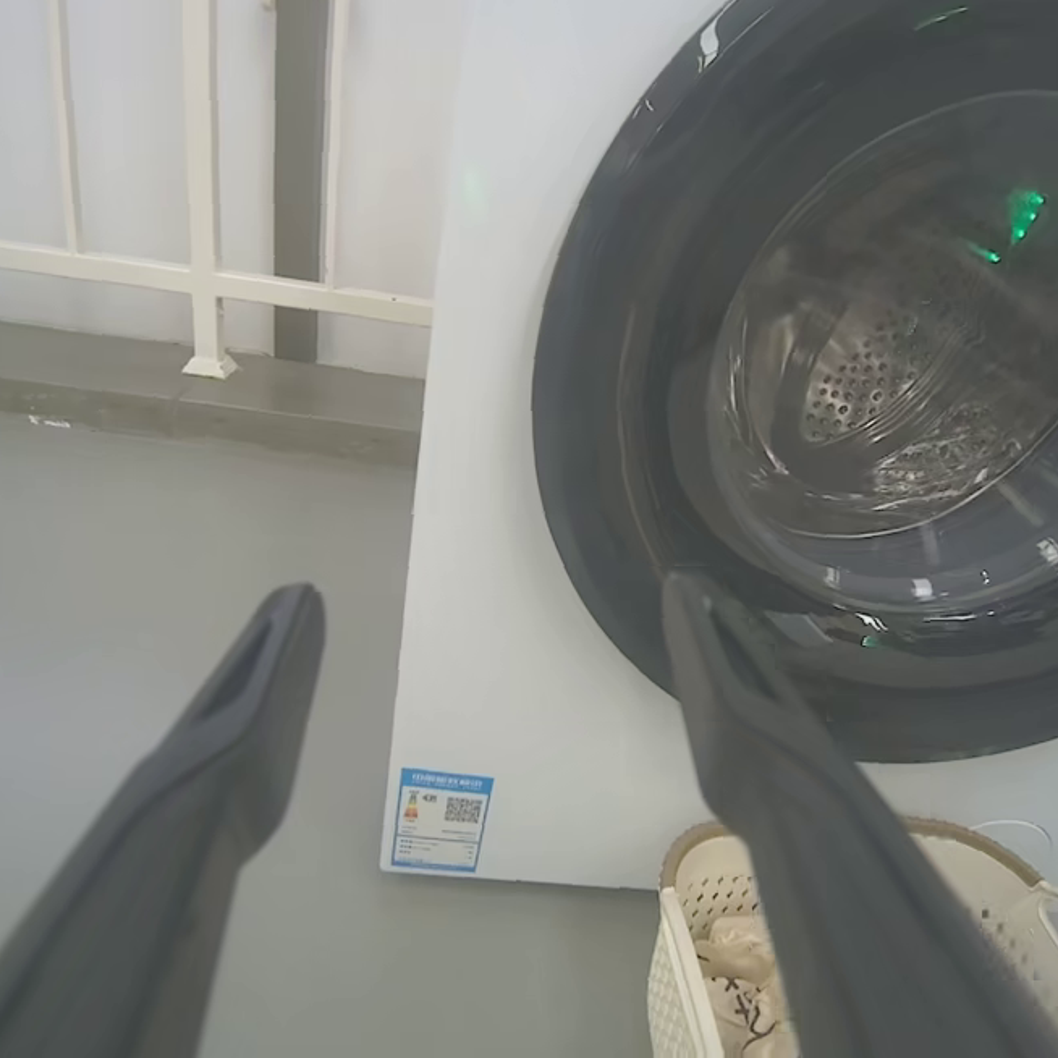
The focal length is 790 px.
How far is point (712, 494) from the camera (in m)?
0.469
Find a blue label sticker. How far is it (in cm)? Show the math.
Pixel: (440, 804)
Opposite edges: (396, 816), (483, 827)
Span in pixels = √((483 − 396)² + (827 − 816)²) = 88 px
Actual span ≈ 6.5 cm
Depth = focal length × actual span / span in pixels = 790 × 6.5 / 88 = 58.4 cm
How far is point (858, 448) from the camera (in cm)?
50.6
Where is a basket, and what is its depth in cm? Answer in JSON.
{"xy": [1015, 901], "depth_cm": 56.6}
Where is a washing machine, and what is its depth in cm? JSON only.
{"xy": [987, 206], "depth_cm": 41.9}
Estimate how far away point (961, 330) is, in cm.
46.7
